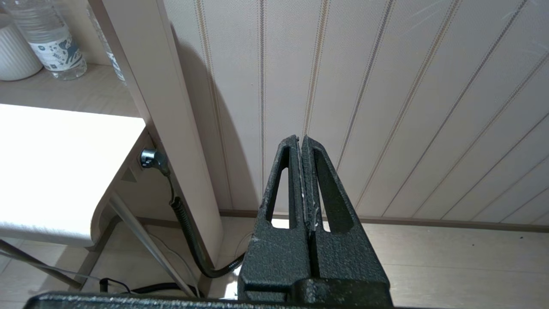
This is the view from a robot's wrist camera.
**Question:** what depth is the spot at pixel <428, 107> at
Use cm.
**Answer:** 62.4

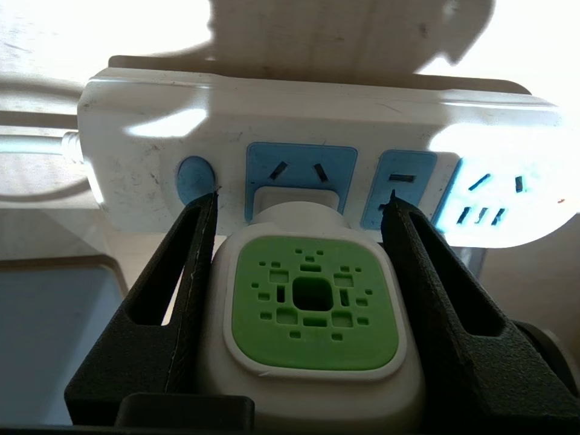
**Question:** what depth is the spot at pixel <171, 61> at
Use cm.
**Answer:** 15.0

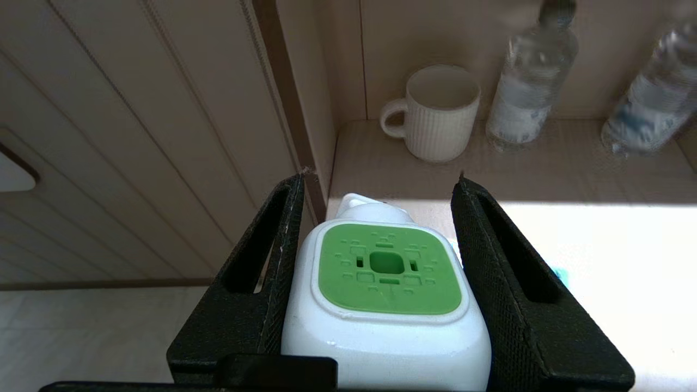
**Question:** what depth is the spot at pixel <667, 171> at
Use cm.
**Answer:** 44.7

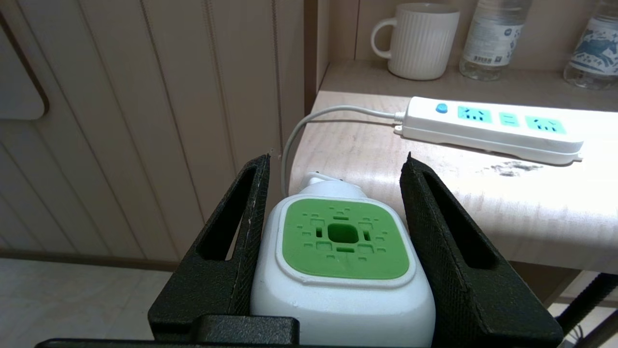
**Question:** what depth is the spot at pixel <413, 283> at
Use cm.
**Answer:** 8.1

